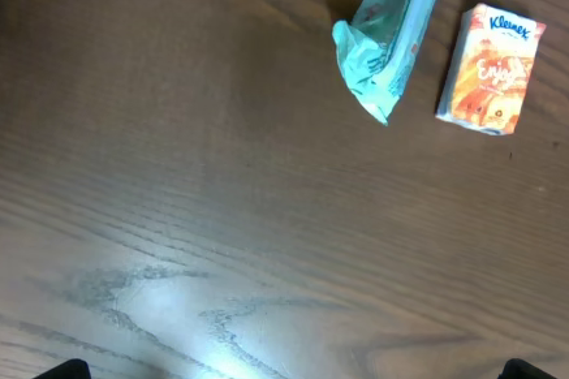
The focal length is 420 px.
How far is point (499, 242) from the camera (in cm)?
33.3
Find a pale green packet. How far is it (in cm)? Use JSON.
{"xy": [380, 41], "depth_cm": 26.5}
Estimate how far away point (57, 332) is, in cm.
30.3
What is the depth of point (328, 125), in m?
0.301
